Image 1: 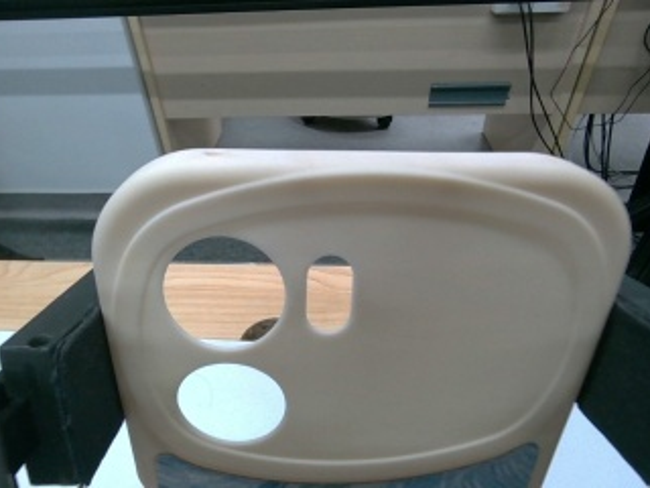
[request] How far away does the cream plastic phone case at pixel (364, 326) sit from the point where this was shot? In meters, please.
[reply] 0.070
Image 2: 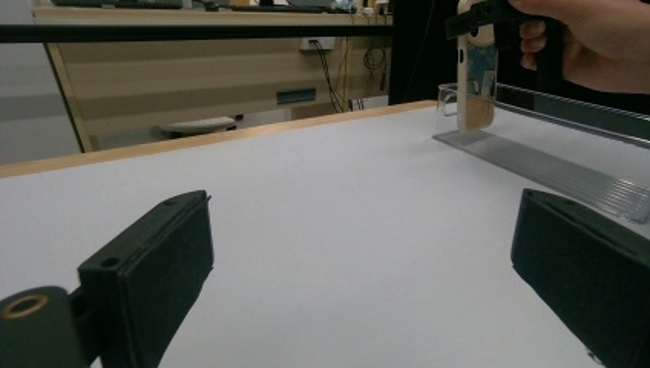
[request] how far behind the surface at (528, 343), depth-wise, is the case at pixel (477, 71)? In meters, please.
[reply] 0.236
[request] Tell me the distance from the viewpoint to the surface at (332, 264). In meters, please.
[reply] 0.241
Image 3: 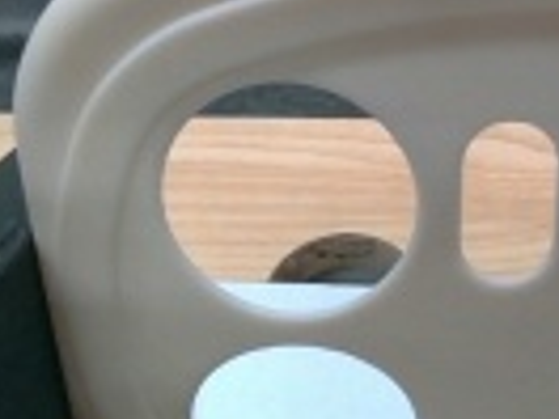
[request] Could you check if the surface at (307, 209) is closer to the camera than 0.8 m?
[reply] Yes.
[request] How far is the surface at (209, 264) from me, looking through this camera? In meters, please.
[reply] 0.297
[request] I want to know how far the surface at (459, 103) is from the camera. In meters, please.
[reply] 0.063
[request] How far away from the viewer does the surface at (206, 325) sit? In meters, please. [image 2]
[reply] 0.192
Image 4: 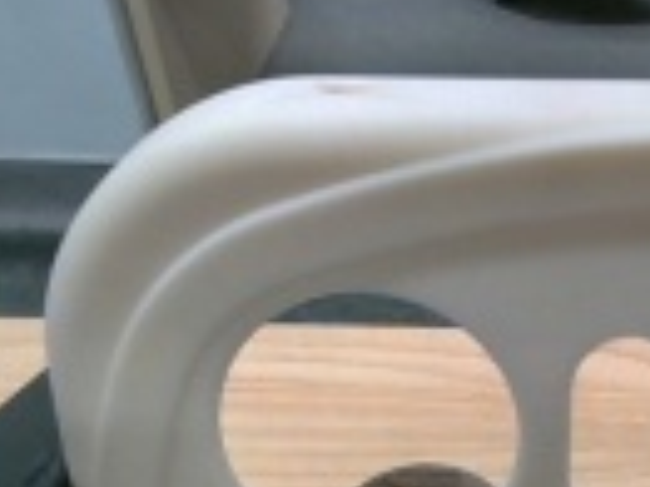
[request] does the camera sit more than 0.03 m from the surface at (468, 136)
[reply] Yes.
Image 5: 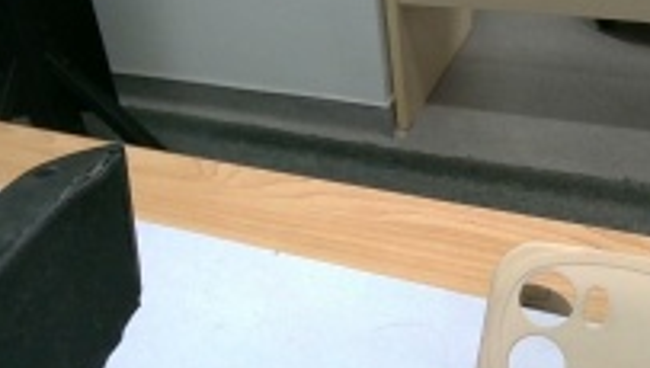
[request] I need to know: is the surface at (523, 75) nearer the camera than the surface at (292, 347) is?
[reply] No.
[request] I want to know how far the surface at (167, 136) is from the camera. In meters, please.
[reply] 1.819
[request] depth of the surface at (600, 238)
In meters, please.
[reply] 0.422
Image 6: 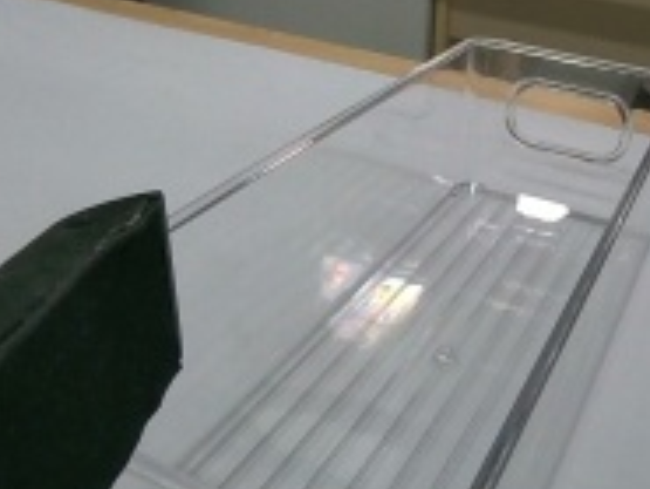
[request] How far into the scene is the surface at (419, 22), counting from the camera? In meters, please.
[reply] 1.584
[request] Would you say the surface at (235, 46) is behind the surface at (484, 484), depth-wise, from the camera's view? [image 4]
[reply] Yes.
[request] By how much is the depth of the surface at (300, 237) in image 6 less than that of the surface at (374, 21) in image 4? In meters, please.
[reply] 1.707
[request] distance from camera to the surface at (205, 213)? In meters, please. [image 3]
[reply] 0.332
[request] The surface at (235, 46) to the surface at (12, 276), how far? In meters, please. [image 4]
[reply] 0.484
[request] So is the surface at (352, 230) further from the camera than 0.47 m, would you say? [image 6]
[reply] No.
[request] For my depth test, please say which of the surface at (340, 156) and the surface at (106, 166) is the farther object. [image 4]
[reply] surface at (106, 166)
